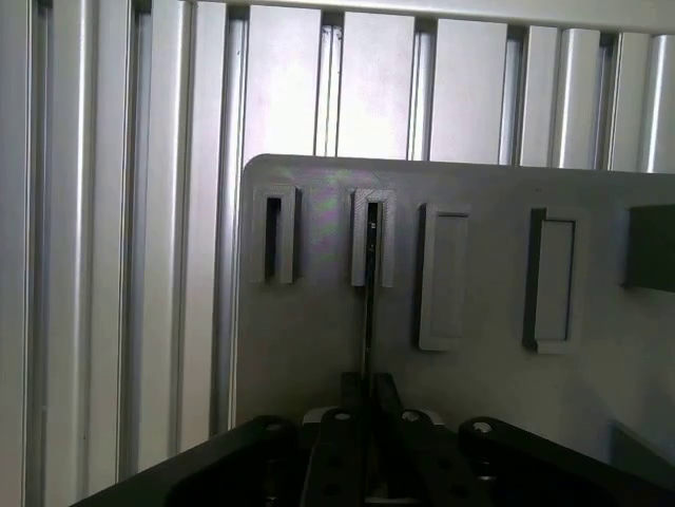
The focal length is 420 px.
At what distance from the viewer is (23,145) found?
172 millimetres

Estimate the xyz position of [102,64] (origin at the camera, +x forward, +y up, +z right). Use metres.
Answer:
(0.172, 0.081, -0.098)

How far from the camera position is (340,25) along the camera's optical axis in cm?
17.7

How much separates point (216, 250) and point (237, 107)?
0.203ft

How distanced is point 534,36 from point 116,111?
181 millimetres

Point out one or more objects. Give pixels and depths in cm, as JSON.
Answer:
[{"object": "plate", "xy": [316, 349], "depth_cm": 17.1}, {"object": "slotted block", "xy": [372, 238], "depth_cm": 15.3}]

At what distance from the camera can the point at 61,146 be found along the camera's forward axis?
0.566ft

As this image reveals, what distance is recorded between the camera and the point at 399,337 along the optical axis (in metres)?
0.172

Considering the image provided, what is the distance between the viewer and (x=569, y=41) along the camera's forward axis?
6.99 inches

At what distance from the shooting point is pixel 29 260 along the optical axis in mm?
175

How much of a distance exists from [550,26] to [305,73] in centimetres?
10.8

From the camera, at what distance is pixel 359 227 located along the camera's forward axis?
0.497ft

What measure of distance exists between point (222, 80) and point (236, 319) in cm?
10.0

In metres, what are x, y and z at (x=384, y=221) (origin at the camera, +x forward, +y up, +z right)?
(0.148, 0.013, 0.017)

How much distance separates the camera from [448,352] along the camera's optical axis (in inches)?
6.80
